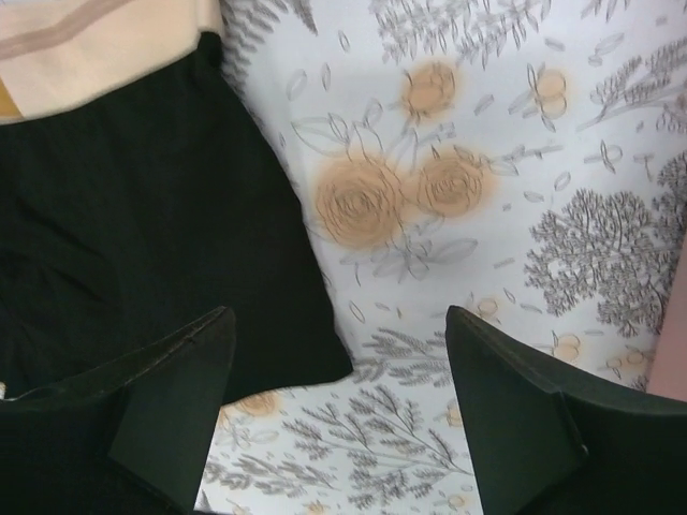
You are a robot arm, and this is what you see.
With pixel columns counted from the left edge, is the black fabric at pixel (151, 208)'s column minus the centre column negative or positive?
A: positive B: negative
Answer: B
If this photo were printed and then turned round through a half circle, which side would the black fabric at pixel (151, 208) be on, left or right?
A: right B: left
Answer: A
